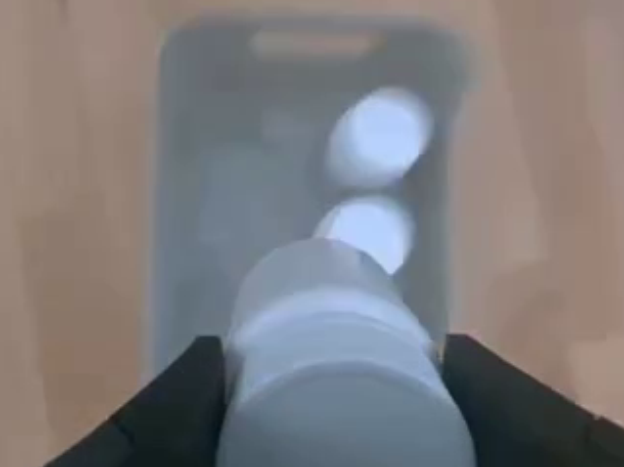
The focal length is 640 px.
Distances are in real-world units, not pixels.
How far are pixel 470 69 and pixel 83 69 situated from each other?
0.702 ft

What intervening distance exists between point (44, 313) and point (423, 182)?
8.55 inches

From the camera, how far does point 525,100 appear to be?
1.214 ft

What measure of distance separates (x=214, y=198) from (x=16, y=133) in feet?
0.36

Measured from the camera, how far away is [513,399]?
7.8 cm

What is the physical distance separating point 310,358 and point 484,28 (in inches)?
13.02

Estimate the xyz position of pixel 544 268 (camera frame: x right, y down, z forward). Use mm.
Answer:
(129, 20, 365)

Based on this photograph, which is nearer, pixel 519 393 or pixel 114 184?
pixel 519 393

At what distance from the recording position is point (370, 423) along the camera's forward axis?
8.2 centimetres

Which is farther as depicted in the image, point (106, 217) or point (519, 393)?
point (106, 217)

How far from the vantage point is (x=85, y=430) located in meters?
0.32

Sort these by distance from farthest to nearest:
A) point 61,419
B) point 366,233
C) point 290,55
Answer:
point 290,55 → point 61,419 → point 366,233

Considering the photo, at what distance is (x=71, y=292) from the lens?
1.068 feet

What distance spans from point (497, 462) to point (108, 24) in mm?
326

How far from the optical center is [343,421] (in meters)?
0.08

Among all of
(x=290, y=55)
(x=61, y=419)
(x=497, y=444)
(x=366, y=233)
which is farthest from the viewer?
(x=290, y=55)

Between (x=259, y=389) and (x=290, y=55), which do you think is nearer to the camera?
(x=259, y=389)

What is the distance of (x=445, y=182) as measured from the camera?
36.0cm

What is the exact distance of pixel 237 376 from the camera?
8.9cm

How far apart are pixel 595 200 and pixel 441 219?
0.297ft

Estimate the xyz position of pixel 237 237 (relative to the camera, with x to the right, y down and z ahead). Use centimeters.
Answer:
(-4.1, 0.2, 34.0)

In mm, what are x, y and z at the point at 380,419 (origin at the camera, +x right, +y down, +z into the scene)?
(9, 24, 82)

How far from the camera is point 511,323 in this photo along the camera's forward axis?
360 mm
